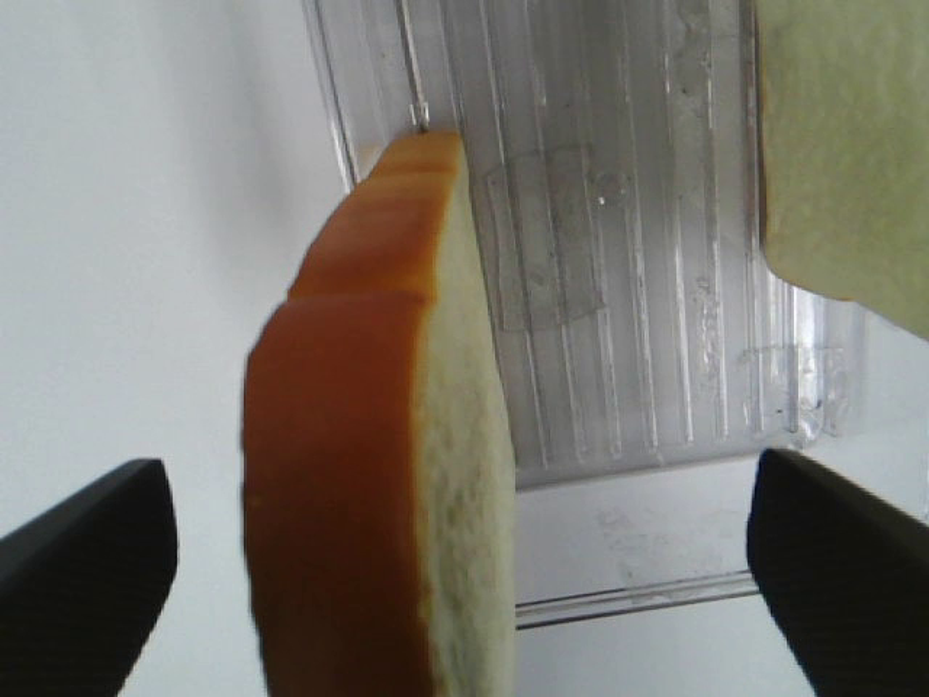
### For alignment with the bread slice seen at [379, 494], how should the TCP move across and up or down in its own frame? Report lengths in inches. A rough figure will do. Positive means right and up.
0, 1

